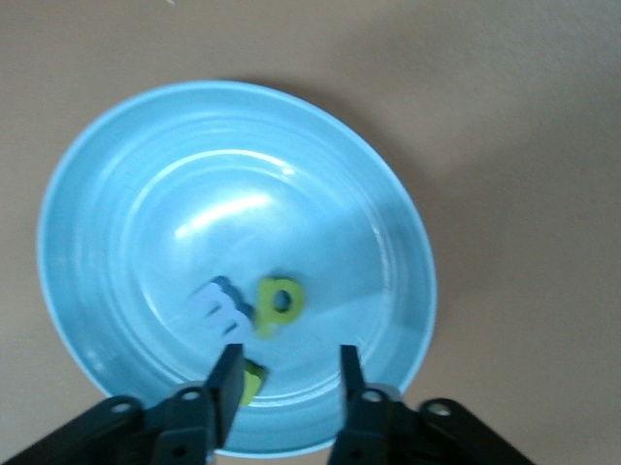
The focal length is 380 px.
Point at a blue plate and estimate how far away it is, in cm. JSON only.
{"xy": [199, 183], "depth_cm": 19.1}
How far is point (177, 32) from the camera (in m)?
0.18
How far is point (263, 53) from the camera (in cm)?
17.4
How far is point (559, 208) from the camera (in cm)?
17.9
